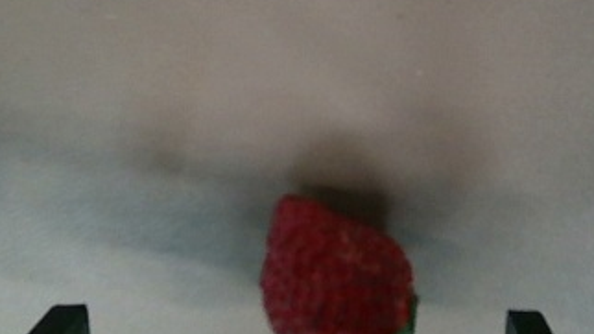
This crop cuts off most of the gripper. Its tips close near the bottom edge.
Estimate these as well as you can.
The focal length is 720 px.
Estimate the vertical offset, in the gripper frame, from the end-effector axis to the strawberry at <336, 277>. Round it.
up by 2 centimeters

